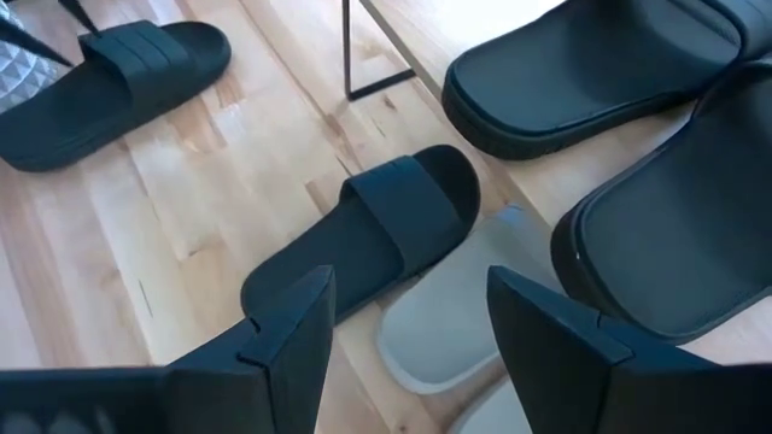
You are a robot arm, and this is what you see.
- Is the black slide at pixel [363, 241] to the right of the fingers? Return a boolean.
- False
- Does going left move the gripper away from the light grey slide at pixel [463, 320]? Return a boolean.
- True
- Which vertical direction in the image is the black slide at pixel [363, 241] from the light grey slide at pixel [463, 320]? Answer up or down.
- Up.
